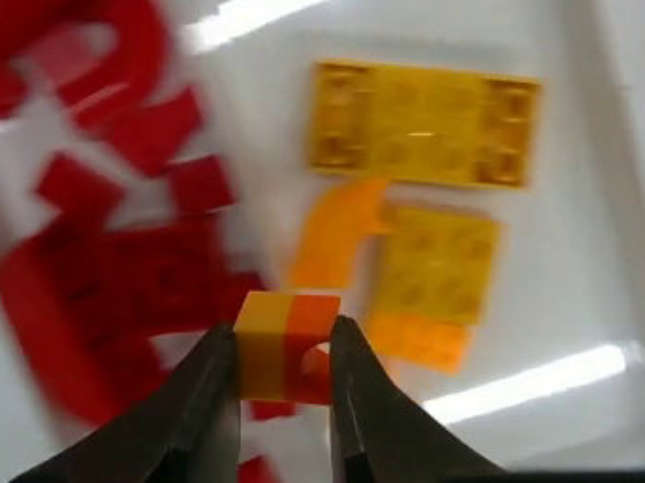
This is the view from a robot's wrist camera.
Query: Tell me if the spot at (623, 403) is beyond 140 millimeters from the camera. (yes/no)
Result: Yes
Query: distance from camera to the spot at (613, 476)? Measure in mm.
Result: From where the picture was taken, the spot at (613, 476) is about 34 millimeters away.
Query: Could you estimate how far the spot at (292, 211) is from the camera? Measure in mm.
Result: The depth of the spot at (292, 211) is 233 millimeters.
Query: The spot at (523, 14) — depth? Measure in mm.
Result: The spot at (523, 14) is at a depth of 217 millimeters.
